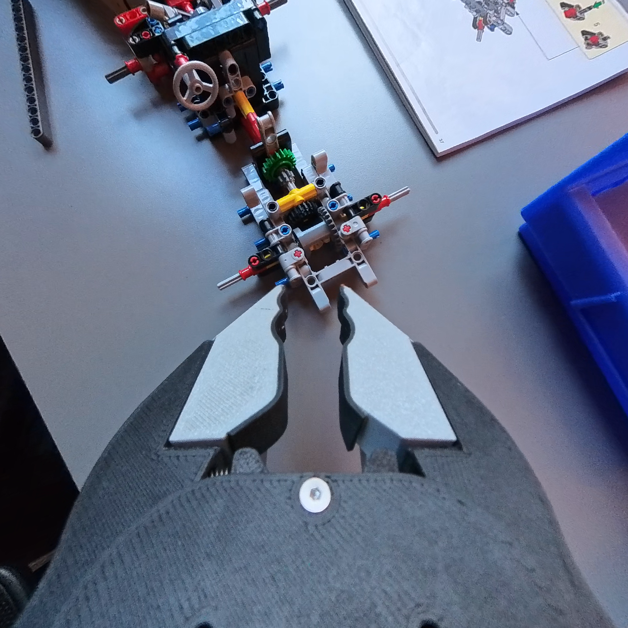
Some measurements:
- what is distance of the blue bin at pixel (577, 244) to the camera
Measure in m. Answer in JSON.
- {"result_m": 0.139}
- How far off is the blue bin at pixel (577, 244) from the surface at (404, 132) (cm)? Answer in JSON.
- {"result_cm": 13.3}
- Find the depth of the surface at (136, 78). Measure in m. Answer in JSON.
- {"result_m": 0.189}
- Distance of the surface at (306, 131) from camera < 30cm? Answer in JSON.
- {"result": true}
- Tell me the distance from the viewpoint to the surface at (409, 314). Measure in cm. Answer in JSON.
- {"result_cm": 17.6}
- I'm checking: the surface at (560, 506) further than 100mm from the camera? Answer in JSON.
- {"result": true}
